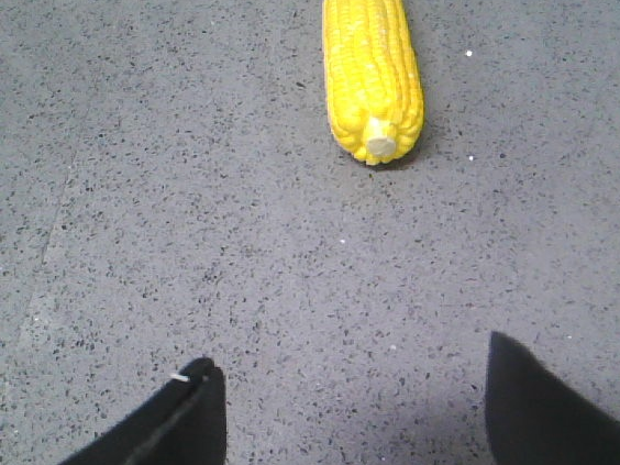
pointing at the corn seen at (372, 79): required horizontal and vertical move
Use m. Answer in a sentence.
The end effector points straight at the corn seen at (372, 79) after shifting 0.01 meters right and 0.05 meters up.
